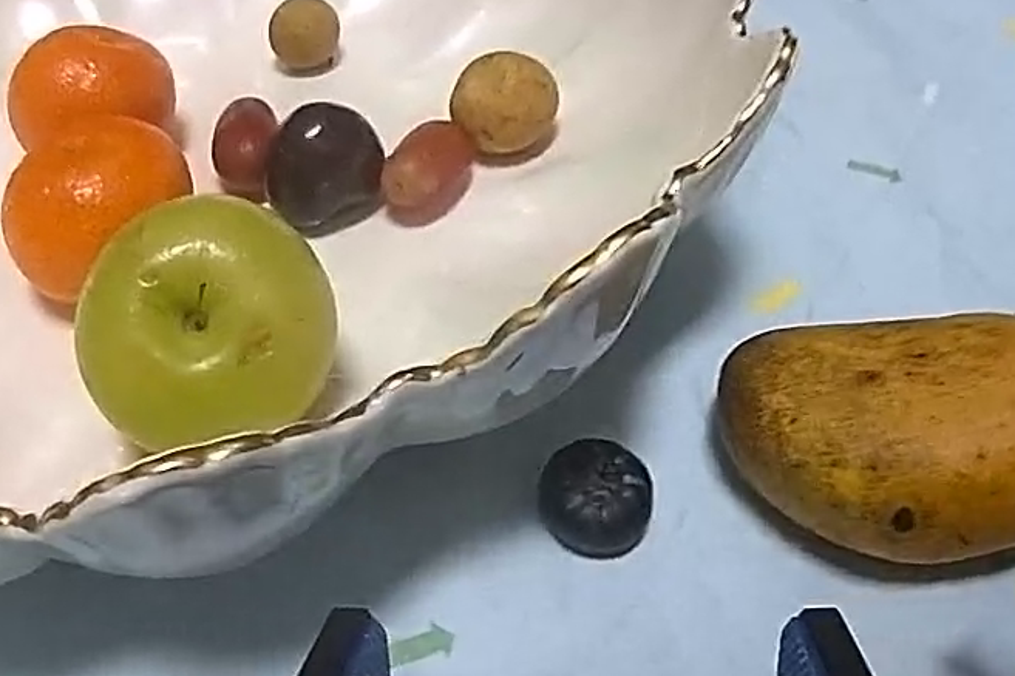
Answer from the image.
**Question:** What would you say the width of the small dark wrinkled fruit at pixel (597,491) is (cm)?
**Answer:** approximately 2.0 centimetres

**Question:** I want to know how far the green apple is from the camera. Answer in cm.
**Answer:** approximately 14.7 centimetres

